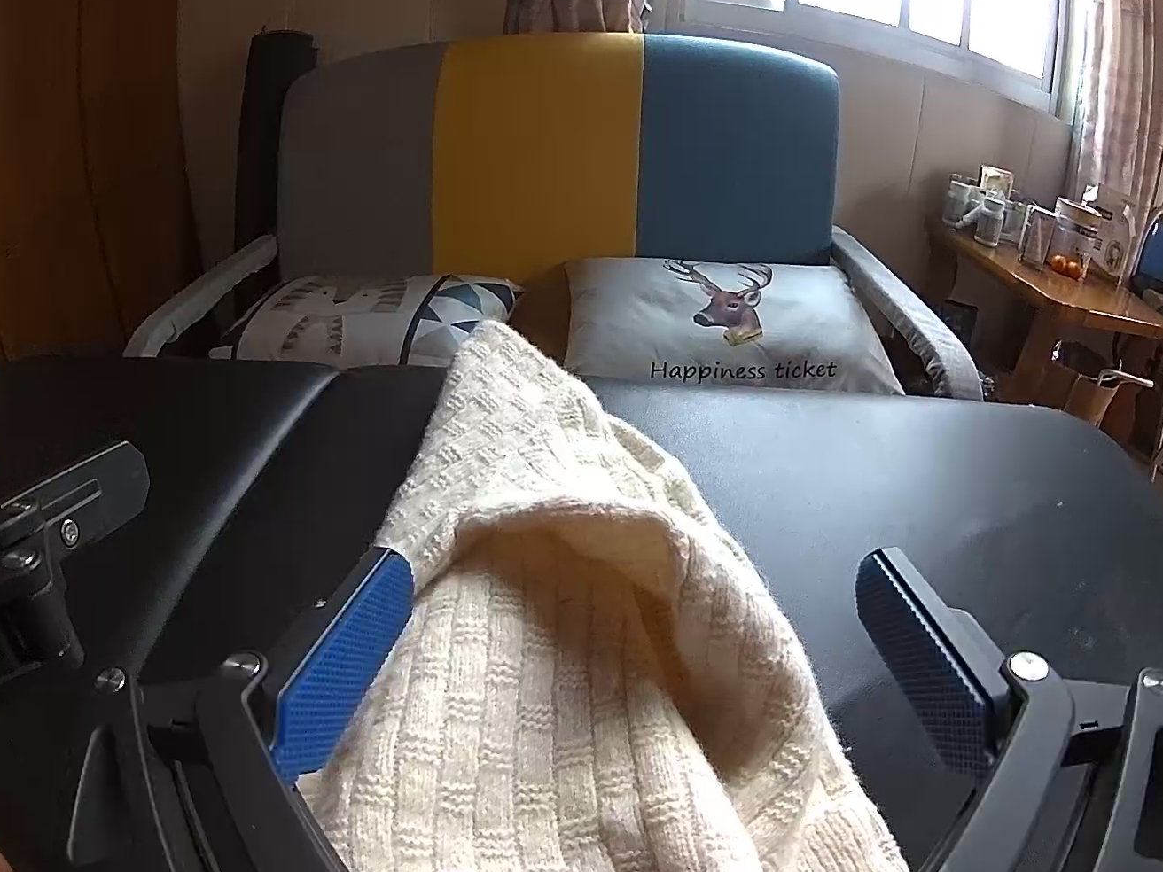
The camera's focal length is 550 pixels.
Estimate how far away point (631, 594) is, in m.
0.24
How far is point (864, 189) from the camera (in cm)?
119.1
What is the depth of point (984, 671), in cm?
6.3
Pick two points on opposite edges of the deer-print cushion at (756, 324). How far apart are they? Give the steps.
Physical size ≈ 49.0 cm
Endpoints: (571, 318), (874, 329)
Size in the image = √((874 − 571)² + (329 − 318)²) = 303 px
